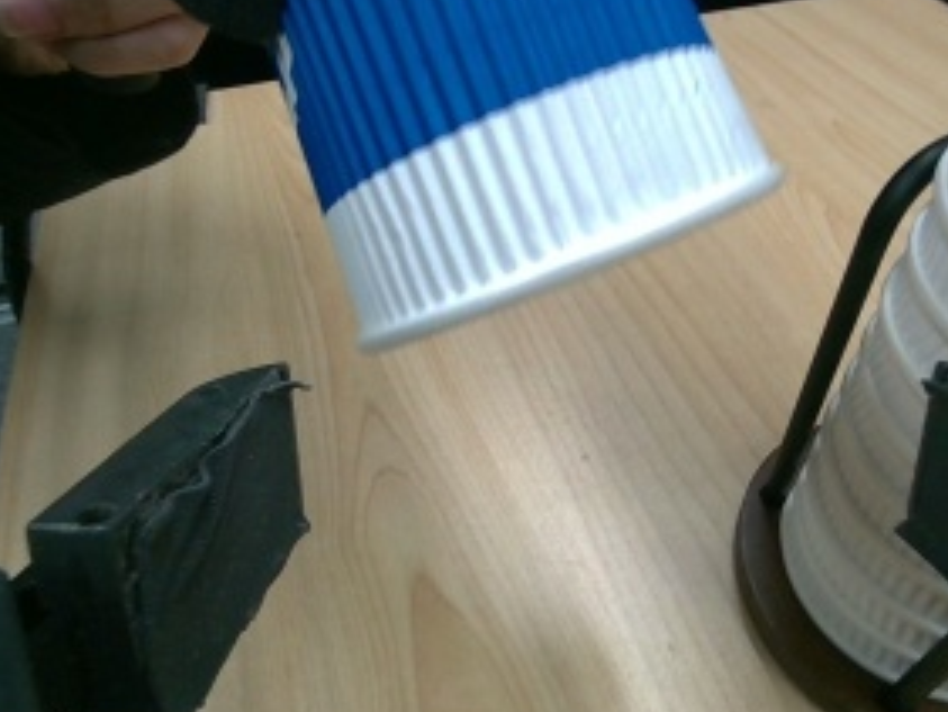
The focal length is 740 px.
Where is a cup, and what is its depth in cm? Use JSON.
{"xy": [524, 126], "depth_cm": 9.5}
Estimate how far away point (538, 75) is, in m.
0.10
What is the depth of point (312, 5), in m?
0.10
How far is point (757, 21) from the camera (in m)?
0.52
